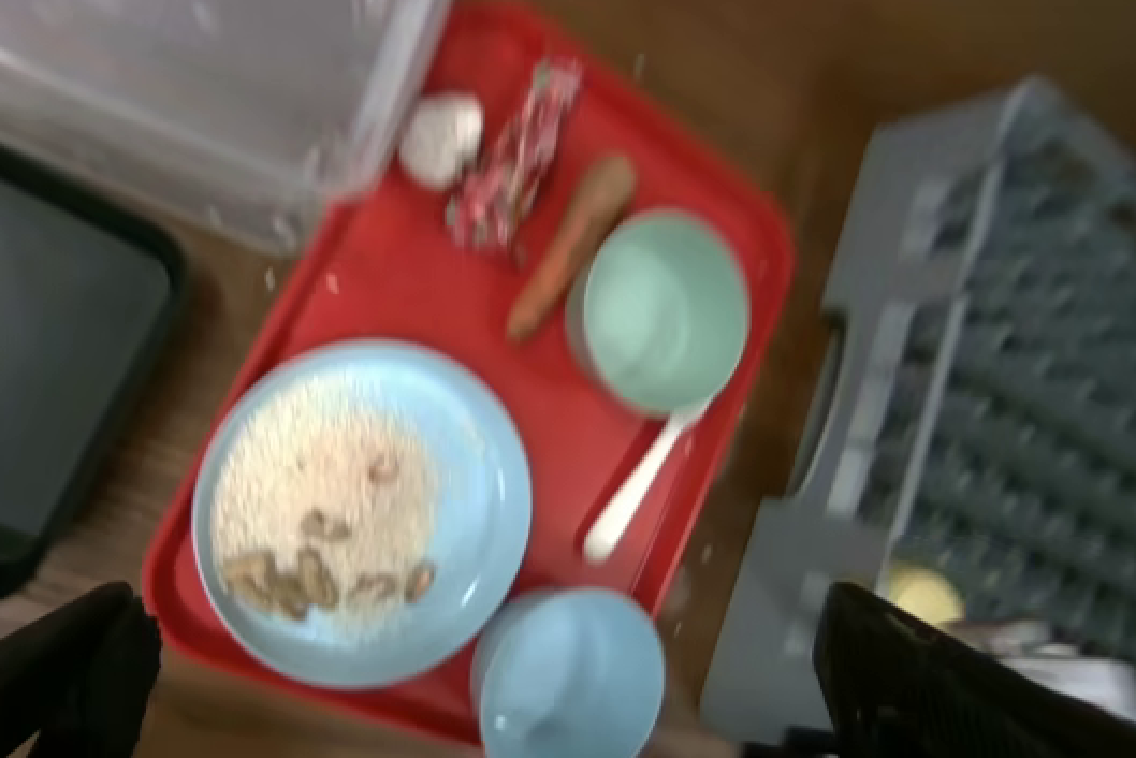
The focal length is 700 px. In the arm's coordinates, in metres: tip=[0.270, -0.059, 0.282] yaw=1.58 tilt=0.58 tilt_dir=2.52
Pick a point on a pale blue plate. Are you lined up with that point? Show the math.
Pale blue plate: at (415, 383)
Spot straight below the gripper: (284, 437)
Error right in the image ≈ 0.070 m
Error up in the image ≈ 0.029 m
Image right, in the arm's axes = (cos(yaw), sin(yaw)) = (cos(1.58), sin(1.58)) = (-0.009, 1.000)
Image up, in the arm's axes = (-sin(yaw), cos(yaw)) = (-1.000, -0.009)
Move = error right × image right + error up × image up = 0.070 × (-0.009, 1.000) + 0.029 × (-1.000, -0.009) = (-0.030, 0.070) m
Target = tip + move = (0.270, -0.059) + (-0.030, 0.070) = (0.240, 0.011) m
Distance to move = √((-0.030)² + 0.070²) = 0.076 m
Lined up (within 0.02 m)? 0.076 ≥ 0.02, so no
